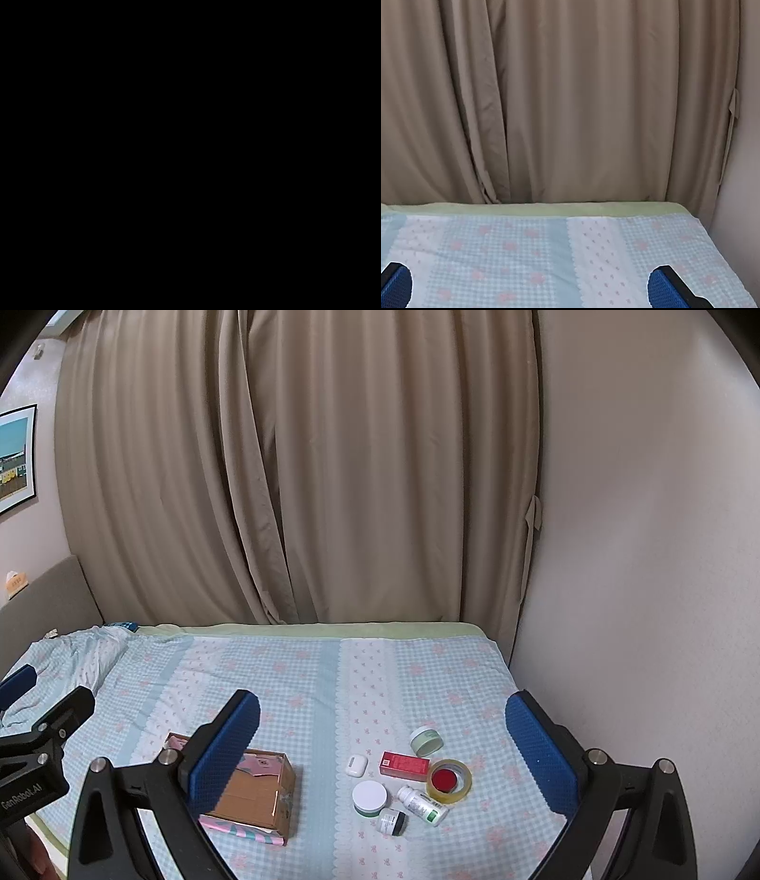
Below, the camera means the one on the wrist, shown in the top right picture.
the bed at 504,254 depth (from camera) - 0.846 meters.
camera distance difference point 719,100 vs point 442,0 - 0.246 meters.
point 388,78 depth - 0.797 meters.
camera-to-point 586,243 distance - 0.919 meters.
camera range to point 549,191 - 1.059 meters.
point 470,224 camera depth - 0.985 meters.
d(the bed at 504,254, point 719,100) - 0.988 meters.
